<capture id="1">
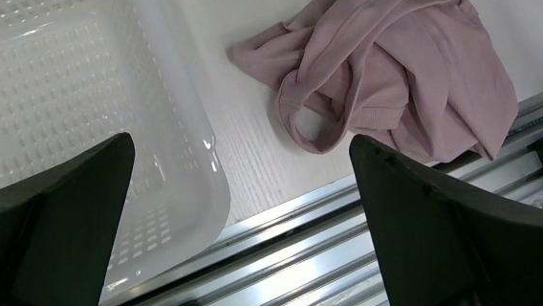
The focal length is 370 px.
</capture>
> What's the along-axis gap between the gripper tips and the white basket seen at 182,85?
9.5 centimeters
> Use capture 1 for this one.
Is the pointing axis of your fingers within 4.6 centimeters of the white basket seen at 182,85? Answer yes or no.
no
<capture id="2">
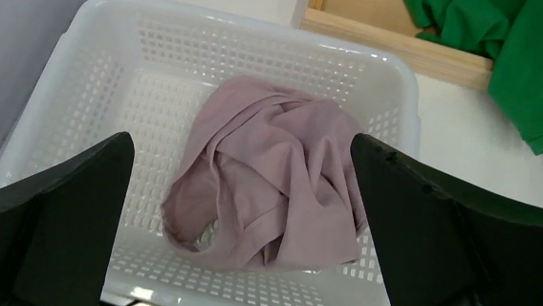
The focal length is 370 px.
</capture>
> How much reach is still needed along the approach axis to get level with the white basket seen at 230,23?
21.8 centimeters
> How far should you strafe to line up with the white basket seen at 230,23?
1.9 centimeters left
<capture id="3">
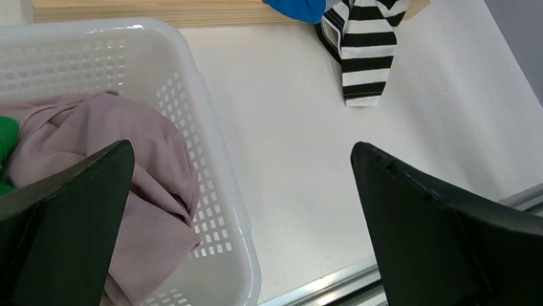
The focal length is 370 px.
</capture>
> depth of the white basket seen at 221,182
30.5 centimeters
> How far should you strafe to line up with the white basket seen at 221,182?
2.2 centimeters left
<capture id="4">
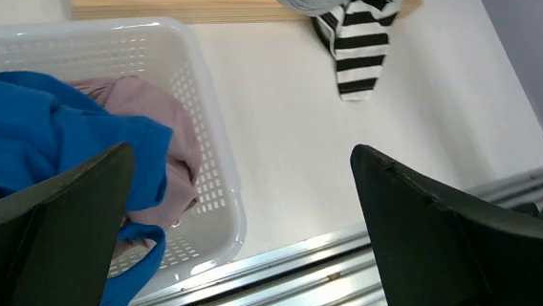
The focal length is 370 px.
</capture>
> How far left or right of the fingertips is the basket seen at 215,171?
3.4 centimeters left
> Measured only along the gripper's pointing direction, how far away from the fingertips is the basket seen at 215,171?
10.9 centimeters
